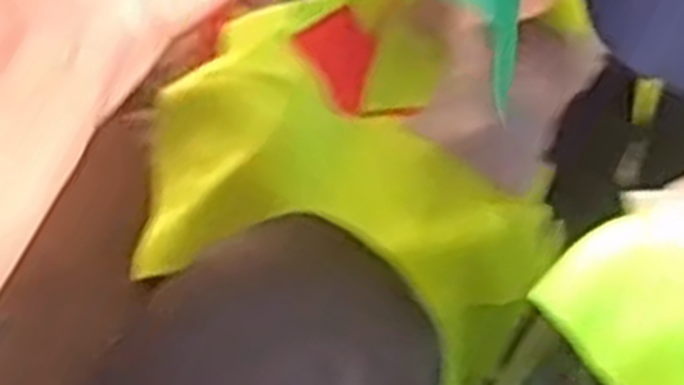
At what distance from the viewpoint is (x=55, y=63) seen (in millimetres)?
329

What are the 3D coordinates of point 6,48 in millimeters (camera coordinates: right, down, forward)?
(-85, -37, 323)

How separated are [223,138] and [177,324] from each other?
1.383 ft

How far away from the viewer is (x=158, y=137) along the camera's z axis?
2.868 feet

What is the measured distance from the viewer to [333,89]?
908 mm

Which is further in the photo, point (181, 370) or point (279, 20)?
point (279, 20)

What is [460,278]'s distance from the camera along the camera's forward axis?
819 mm

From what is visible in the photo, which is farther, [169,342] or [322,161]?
[322,161]

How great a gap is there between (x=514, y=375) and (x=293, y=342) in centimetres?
40.3

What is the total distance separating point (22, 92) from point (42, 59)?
0.010 meters

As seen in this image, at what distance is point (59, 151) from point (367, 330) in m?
0.169

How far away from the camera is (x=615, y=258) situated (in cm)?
45.1

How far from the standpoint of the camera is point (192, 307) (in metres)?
0.461

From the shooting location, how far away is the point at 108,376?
462 mm

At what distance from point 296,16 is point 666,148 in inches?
19.60

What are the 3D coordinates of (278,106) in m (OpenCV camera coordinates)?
(-0.045, -0.061, 0.881)

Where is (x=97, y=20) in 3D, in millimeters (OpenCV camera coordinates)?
(-63, -45, 327)

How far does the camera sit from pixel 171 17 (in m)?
0.335

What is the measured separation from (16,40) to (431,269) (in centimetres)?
53.2

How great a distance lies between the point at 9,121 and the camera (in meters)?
0.329
